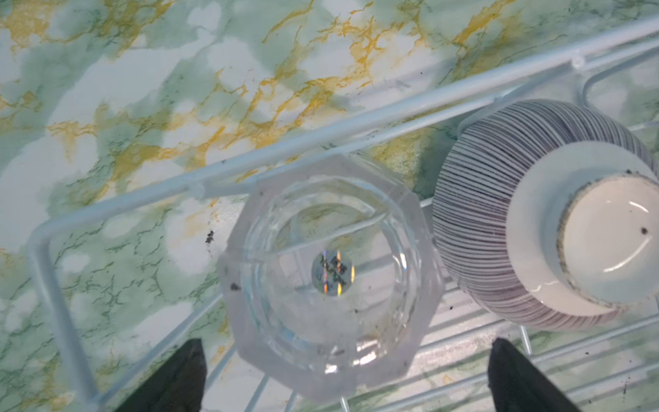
I wonder if the point at 495,36 is further away from the camera than the upturned bowl at 556,218. (yes/no)
yes

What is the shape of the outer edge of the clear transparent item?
Polygonal, roughly octagonal

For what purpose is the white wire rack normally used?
Draining and drying dishes

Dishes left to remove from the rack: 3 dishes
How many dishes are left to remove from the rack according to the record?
According to the record, 3 dishes are left to remove from the rack.

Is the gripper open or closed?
Open

